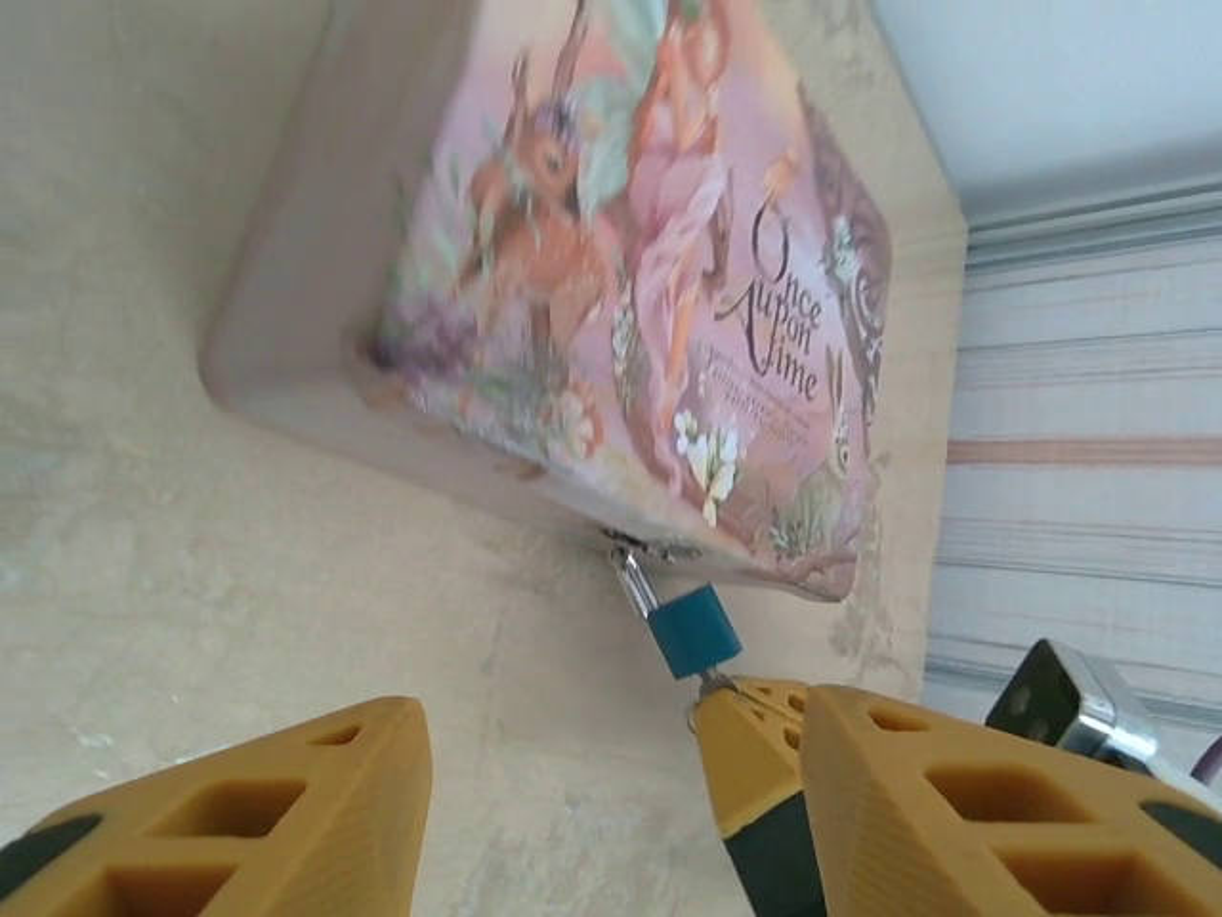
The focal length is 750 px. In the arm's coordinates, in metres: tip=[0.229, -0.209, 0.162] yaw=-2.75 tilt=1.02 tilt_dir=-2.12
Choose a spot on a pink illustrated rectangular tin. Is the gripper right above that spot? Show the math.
Pink illustrated rectangular tin: at (573, 287)
Going straight down, the gripper lands at: (143, 614)
Error right in the image ~ 0.058 m
Error up in the image ~ 0.080 m
Image right, in the arm's axes = (cos(yaw), sin(yaw)) = (cos(-2.75), sin(-2.75)) = (-0.924, -0.382)
Image up, in the arm's axes = (-sin(yaw), cos(yaw)) = (0.382, -0.924)
Move = error right * image right + error up * image up = 0.058 * (-0.924, -0.382) + 0.080 * (0.382, -0.924) = (-0.023, -0.096) m
New position = tip + move = (0.229, -0.209) + (-0.023, -0.096) = (0.206, -0.305) m
Distance to move = sqrt((-0.023)**2 + (-0.096)**2) = 0.099 m
Lined up (within 0.02 m)? 0.099 >= 0.02, so no
